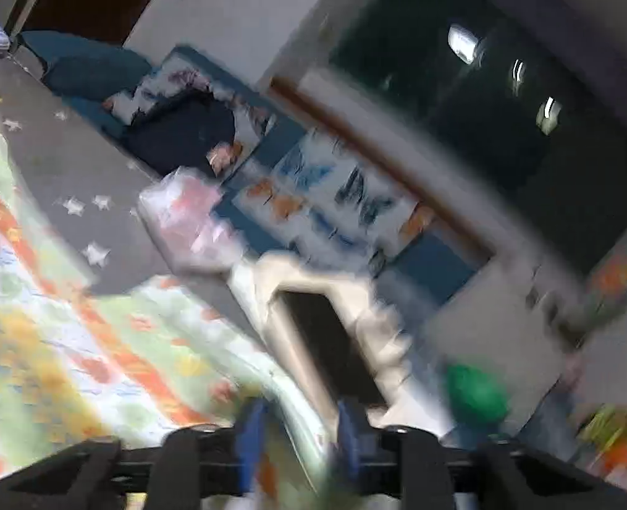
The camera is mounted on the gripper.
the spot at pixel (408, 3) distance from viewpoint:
2.40 meters
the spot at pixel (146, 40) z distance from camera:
2.02 meters
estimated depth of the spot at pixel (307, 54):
2.26 meters
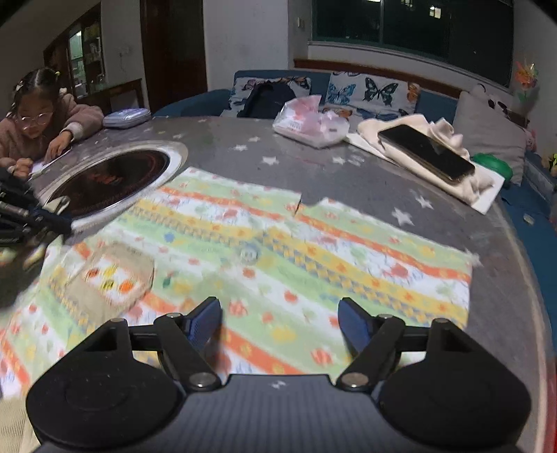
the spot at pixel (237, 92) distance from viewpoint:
1.67 meters
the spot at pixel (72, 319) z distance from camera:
0.13 meters
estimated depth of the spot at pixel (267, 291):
0.17 meters
